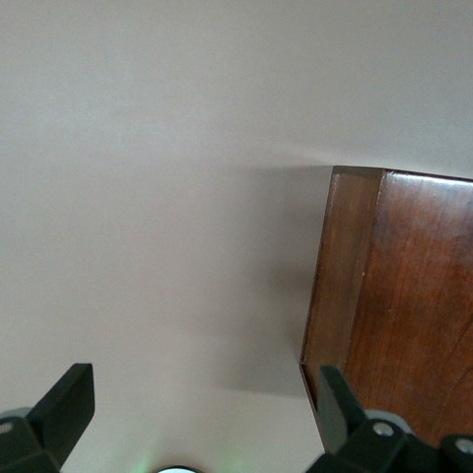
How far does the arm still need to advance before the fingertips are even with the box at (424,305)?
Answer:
The box at (424,305): 25.3 centimeters.
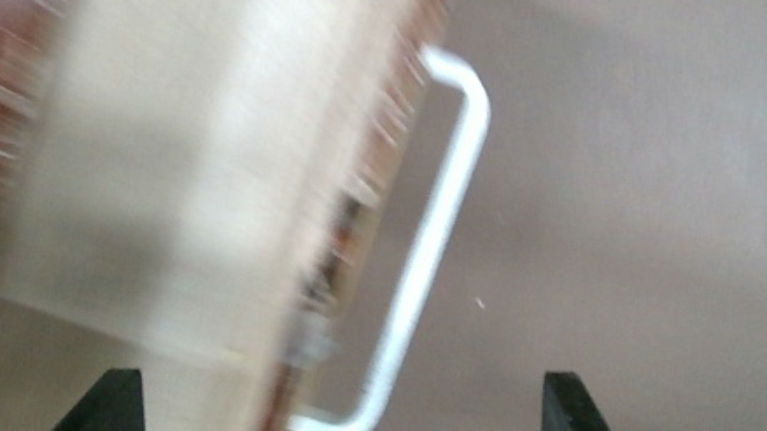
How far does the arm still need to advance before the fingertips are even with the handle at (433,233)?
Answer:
The handle at (433,233): 26.1 centimeters.
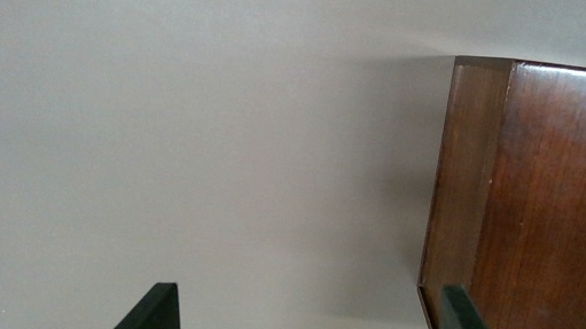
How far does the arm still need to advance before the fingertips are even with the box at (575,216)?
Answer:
The box at (575,216): 25.3 centimeters.
